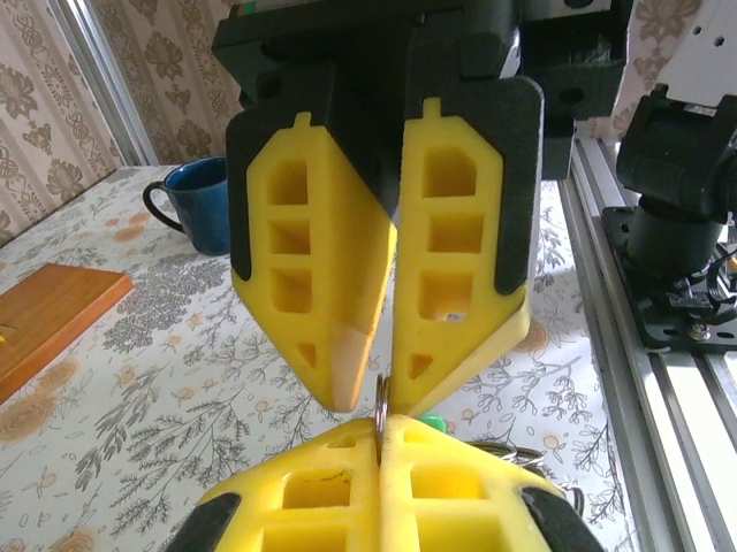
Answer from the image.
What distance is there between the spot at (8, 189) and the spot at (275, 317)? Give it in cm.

71.2 cm

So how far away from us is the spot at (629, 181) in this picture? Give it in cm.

34.5 cm

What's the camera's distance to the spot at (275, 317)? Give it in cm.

10.1 cm

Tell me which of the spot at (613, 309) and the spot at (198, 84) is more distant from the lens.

the spot at (198, 84)

